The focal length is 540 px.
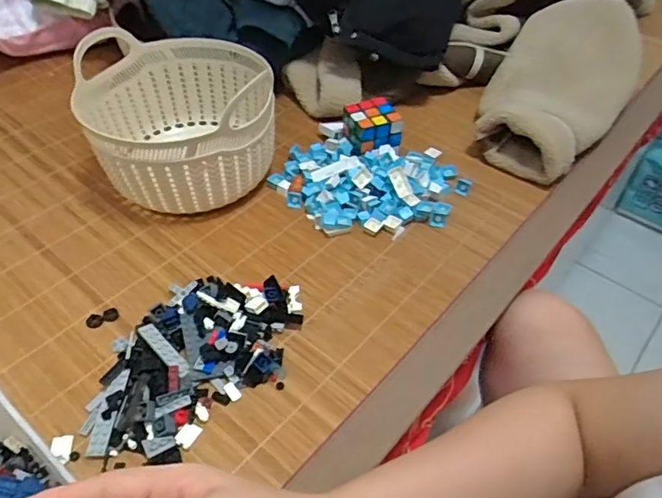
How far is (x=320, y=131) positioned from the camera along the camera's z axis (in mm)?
772

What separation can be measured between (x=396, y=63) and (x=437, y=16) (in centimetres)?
13.0

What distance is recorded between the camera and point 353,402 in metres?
0.491

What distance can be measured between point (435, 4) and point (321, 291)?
0.541m

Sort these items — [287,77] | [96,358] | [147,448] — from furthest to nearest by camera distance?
[287,77]
[96,358]
[147,448]

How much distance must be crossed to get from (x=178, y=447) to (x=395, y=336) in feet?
0.743

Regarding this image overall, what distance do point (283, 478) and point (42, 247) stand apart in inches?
15.31

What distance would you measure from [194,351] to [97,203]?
0.276 metres

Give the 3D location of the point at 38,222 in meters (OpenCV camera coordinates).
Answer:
(-0.348, -0.032, 0.646)

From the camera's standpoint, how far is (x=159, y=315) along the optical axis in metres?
0.542

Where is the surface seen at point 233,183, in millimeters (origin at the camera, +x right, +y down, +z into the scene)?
(-114, -76, 631)

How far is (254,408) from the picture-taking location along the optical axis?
487mm

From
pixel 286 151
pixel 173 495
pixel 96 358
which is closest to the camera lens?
pixel 173 495

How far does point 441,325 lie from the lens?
1.808 ft

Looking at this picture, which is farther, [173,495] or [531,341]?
[531,341]

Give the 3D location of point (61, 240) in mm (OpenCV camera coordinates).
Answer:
(-312, -10, 629)

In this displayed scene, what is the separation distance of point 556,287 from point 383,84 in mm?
674

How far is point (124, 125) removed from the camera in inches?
28.26

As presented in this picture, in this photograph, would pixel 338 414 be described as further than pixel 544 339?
No

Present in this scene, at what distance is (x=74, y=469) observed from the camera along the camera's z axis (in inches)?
17.65

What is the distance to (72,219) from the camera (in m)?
0.652

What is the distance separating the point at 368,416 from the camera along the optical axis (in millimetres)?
482

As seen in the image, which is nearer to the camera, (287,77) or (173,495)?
(173,495)
